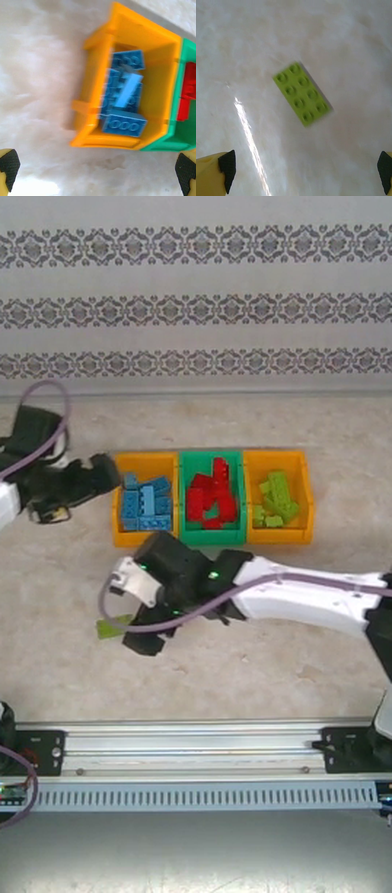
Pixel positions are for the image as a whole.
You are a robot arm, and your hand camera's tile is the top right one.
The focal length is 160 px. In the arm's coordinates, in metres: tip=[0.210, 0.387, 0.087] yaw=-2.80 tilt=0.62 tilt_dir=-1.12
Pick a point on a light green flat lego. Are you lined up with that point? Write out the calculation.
Light green flat lego: at (302, 95)
Going straight down, the gripper lands at: (311, 145)
Offset right in the image ≈ -0.008 m
Offset up in the image ≈ 0.052 m
Image right, in the arm's axes = (cos(yaw), sin(yaw)) = (cos(-2.80), sin(-2.80)) = (-0.942, -0.335)
Image up, in the arm's axes = (-sin(yaw), cos(yaw)) = (0.335, -0.942)
Move = offset right * image right + offset up * image up = -0.008 * (-0.942, -0.335) + 0.052 * (0.335, -0.942) = (0.025, -0.046) m
Goal = tip + move = (0.210, 0.387) + (0.025, -0.046) = (0.235, 0.341) m
Distance to move = sqrt(0.025^2 + (-0.046)^2) = 0.052 m
Lined up (within 0.02 m)? 0.052 >= 0.02, so no
